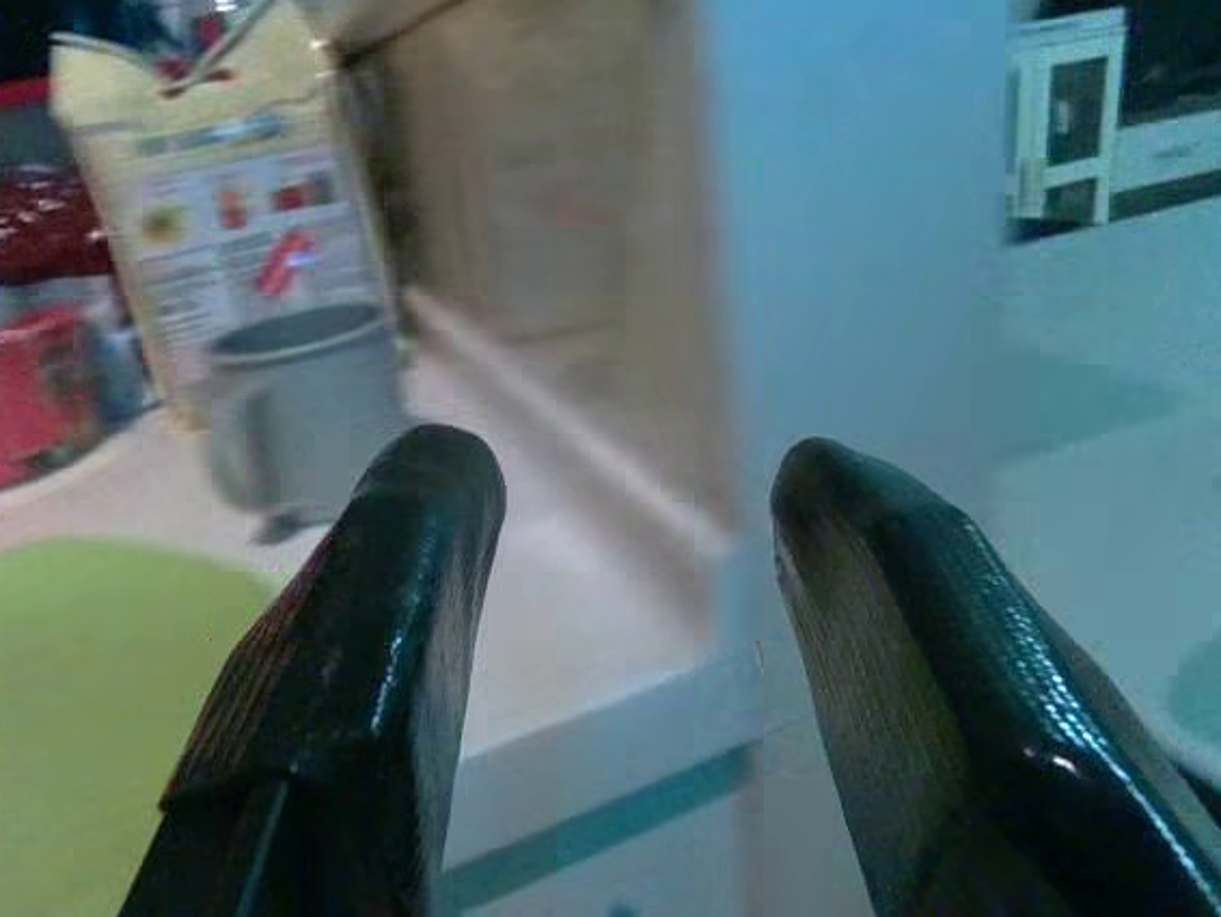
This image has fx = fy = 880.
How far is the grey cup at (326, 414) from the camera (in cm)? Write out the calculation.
True size ≈ 8.3 cm
Edges: (208, 444), (400, 396)
Size in the image = √((400 - 208)² + (444 - 396)²) = 198 px
Distance from the camera = focal length × true size / size in the image = 880 × 8.3 / 198 = 36.9 cm
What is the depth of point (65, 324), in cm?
49.9
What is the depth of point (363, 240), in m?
0.53
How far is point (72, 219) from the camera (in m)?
0.54
